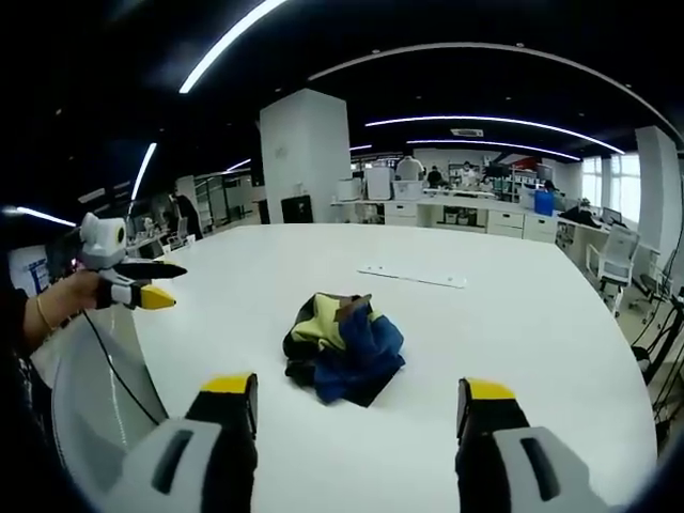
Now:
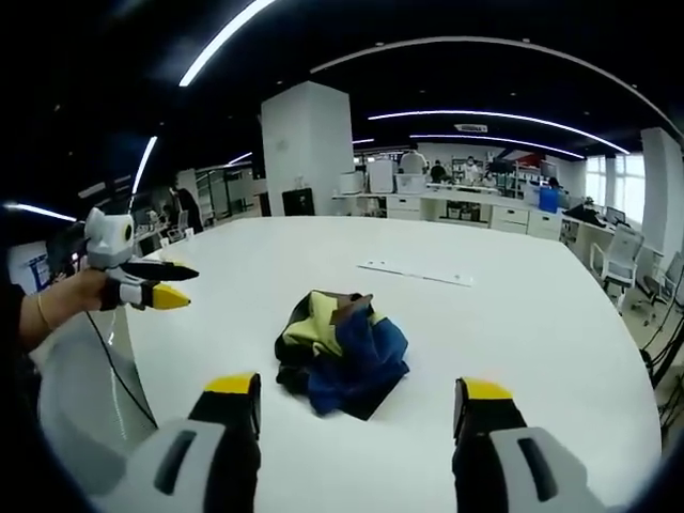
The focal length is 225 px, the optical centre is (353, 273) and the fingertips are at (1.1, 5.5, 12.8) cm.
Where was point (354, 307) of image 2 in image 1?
[355, 305]
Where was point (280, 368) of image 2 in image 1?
[288, 362]
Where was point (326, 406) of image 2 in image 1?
[331, 395]
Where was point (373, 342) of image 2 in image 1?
[372, 336]
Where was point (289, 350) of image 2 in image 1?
[296, 346]
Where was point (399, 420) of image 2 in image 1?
[398, 407]
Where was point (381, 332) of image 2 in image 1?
[378, 328]
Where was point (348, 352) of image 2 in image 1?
[350, 345]
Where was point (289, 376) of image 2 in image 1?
[296, 370]
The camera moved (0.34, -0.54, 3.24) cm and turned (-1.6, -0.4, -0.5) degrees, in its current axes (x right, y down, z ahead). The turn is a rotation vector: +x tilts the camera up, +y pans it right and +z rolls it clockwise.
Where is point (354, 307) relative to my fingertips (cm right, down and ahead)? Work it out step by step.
Match in image 1: (355, 305)
Lens distortion: small
Corrected for the turn = (355, 305) rotated by (1.6, 0.4, 0.5) degrees = (356, 299)
Shift in y = 299 − 307 = -8 px, too small to triangulate
Estimated depth ≈ 24.5 cm
Right of the camera = (x − centre x) × depth / focal length = (354 − 353) × 24.5 / 225 = 0.1 cm
Down from the camera = (y − centre y) × depth / focal length = (307 − 273) × 24.5 / 225 = 3.7 cm
From the fingertips = (right, down, depth) − fingertips = (0.1, 3.7, 24.5) − (1.1, 5.5, 12.8) = (-1.0, -1.8, 11.7) cm
If I closed now, would that point be between the fingertips? no
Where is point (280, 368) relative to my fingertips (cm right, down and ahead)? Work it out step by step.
Match in image 1: (288, 362)
Lens distortion: small
Corrected for the turn = (288, 362) rotated by (1.6, 0.4, 0.5) degrees = (290, 354)
Shift in y = 354 − 368 = -14 px
Pixels from centre = 354 − 273 = 81 px
Depth = (focal length × move down − pixels from centre × move ahead) / shift = (225 × (-0.54) − 81 × 3.24) / (-14) = (-121.5 − 262.44) / (-14) = -383.94 / (-14) = 27.4 cm
Right of the camera ≈ -9.8 cm
Down from the camera ≈ 12.8 cm
From the fingertips = (right, down, depth) − fingertips = (-9.8, 12.8, 27.4) − (1.1, 5.5, 12.8) = (-10.9, 7.3, 14.6) cm
If I closed now, would that point be between the fingertips? no
